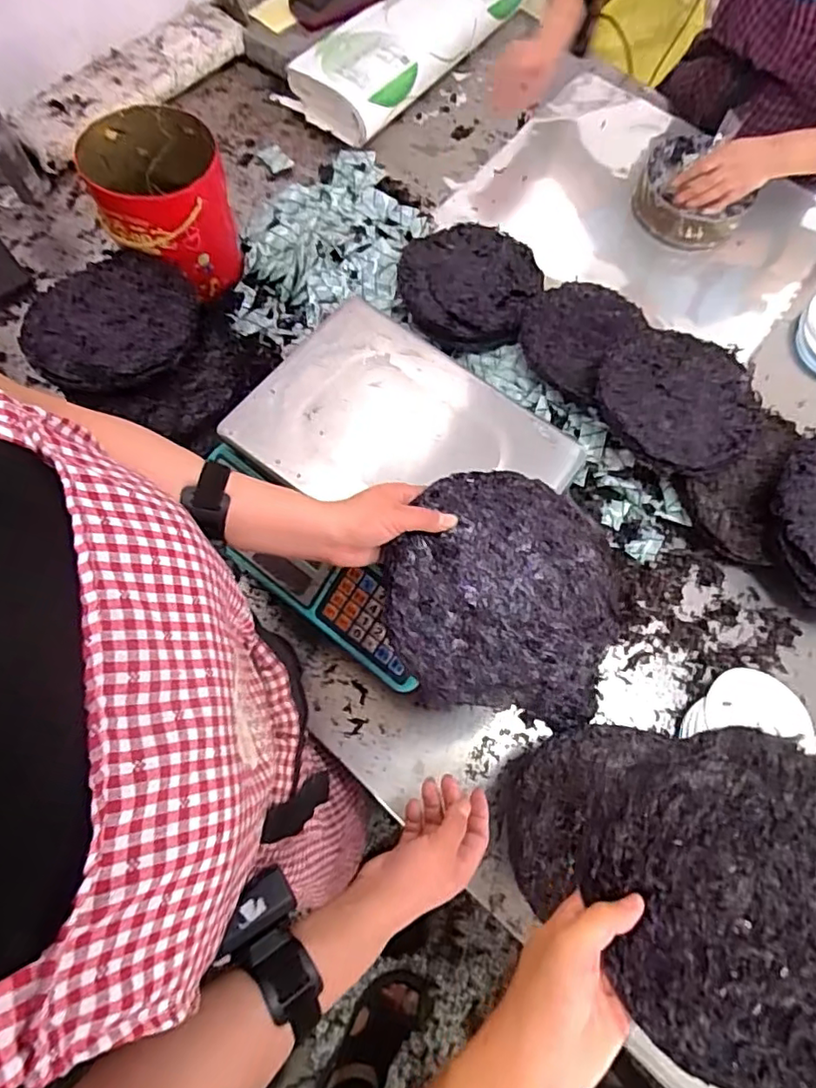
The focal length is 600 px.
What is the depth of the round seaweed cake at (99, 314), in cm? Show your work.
Endpoints: (21, 325), (198, 325)
Actual span ≈ 21.6 cm
Span in pixels = 198 - 21 = 177 px
Depth = focal length * actual span / span in pixels = 600 * 21.6 / 177 = 73.2 cm
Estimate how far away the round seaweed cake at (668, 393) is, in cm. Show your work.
Endpoints: (596, 401), (759, 401)
Actual span ≈ 20.7 cm
Span in pixels = 759 - 596 = 163 px
Depth = focal length * actual span / span in pixels = 600 * 20.7 / 163 = 76.2 cm
